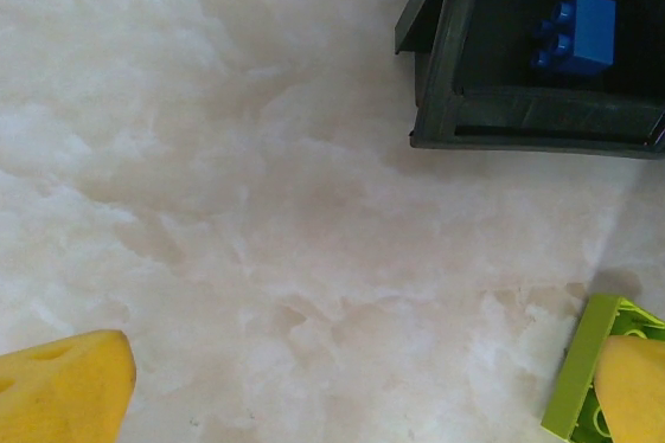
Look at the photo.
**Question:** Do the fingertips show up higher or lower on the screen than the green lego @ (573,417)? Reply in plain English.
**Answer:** In the camera image, the fingertips appear higher than the green lego @ (573,417).

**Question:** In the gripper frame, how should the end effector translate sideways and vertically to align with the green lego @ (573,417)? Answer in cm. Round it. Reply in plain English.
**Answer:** The alignment correction needed for the green lego @ (573,417) in gripper coordinates is 8 centimetres to the right and 9 centimetres down.

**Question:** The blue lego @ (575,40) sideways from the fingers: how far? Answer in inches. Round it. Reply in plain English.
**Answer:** Seen from the wrist camera, the blue lego @ (575,40) is offset from the fingertips by 4 inches to the right.

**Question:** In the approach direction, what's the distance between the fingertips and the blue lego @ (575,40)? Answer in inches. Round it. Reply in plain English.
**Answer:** The blue lego @ (575,40) lies ahead of the gripper tips, along the gripper axis, by 6 inches.

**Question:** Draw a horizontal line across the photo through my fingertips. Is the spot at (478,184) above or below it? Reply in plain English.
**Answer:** The spot at (478,184) appears above the fingertips in the photo.

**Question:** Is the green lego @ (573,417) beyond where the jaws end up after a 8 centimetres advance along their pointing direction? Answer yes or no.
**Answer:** no

